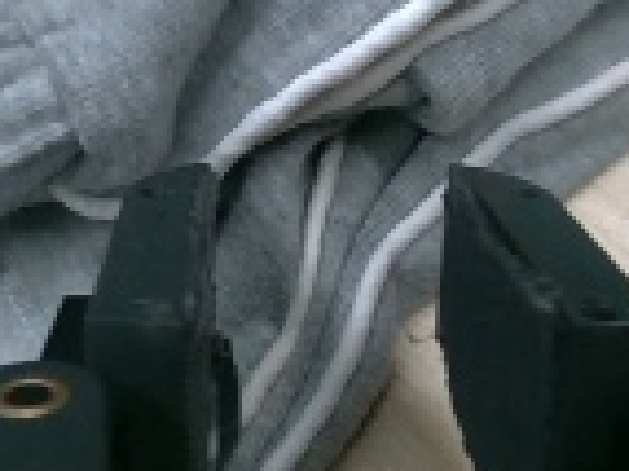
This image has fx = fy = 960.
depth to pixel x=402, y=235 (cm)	11.8
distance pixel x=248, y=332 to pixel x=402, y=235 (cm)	2.2
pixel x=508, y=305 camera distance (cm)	8.0
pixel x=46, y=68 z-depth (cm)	10.0
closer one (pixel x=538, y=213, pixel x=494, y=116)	pixel x=538, y=213
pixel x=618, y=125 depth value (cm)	12.8
